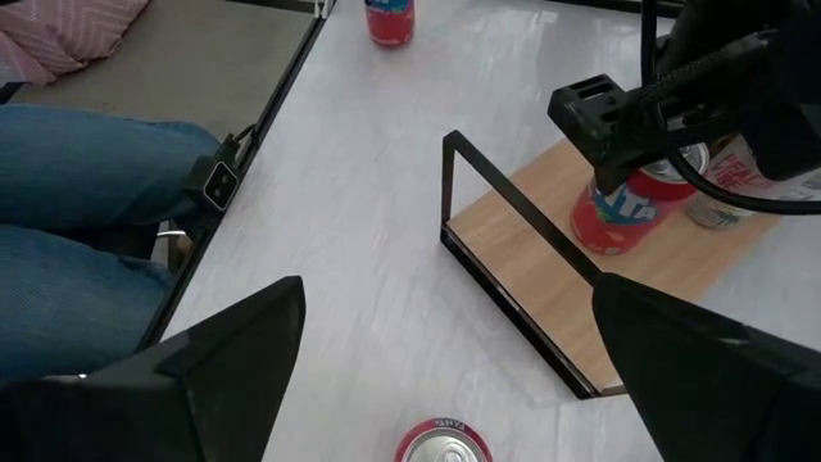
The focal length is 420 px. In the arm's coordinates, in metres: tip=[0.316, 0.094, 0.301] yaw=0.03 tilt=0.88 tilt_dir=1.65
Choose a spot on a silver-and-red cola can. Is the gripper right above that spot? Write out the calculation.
Silver-and-red cola can: pixel (440, 442)
Going straight down, the gripper lands at: (438, 420)
Error right in the image ≈ -0.001 m
Error up in the image ≈ -0.023 m
Image right, in the arm's axes = (cos(yaw), sin(yaw)) = (cos(0.03), sin(0.03)) = (1.000, 0.030)
Image up, in the arm's axes = (-sin(yaw), cos(yaw)) = (-0.030, 1.000)
Move = error right × image right + error up × image up = -0.001 × (1.000, 0.030) + (-0.023) × (-0.030, 1.000) = (0.000, -0.023) m
Target = tip + move = (0.316, 0.094) + (0.000, -0.023) = (0.316, 0.071) m
Length of the move = √(0.000² + (-0.023)²) = 0.023 m
Lined up (within 0.02 m)? 0.023 ≥ 0.02, so no
